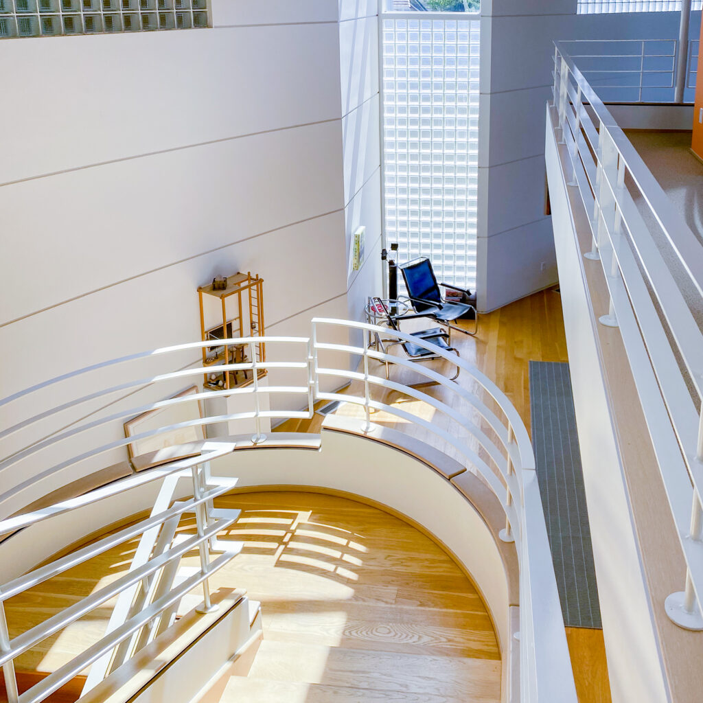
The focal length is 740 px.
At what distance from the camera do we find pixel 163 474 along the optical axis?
2793mm

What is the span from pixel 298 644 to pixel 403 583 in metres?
0.77

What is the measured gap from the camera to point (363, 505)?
523cm

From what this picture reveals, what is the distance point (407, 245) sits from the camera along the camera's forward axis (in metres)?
9.77

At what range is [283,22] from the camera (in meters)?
6.23

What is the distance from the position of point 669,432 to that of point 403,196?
8.33 metres

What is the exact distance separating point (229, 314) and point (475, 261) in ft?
14.8

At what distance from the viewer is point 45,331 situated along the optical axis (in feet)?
15.5

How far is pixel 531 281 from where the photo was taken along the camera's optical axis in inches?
408

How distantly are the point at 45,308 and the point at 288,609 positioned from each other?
239cm

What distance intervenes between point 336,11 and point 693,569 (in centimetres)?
655

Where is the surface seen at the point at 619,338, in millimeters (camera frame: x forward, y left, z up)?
(2611, -940, 45)

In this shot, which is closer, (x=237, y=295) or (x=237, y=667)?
(x=237, y=667)

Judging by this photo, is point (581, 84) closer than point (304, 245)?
Yes

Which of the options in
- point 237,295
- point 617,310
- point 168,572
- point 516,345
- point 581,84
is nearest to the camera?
point 617,310

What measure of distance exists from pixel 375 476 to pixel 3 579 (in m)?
2.37

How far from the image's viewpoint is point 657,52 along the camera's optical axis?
9.70m

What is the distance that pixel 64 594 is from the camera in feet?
14.0

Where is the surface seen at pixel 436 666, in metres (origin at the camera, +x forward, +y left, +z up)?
(3.82, -0.44, -1.62)

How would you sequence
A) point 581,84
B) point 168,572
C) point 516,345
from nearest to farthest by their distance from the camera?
1. point 168,572
2. point 581,84
3. point 516,345

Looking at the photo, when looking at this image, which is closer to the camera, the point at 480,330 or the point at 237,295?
the point at 237,295

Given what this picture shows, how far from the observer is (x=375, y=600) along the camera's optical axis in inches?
169

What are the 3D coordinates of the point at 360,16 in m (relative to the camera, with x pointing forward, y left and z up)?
(7.75, -0.09, 3.49)
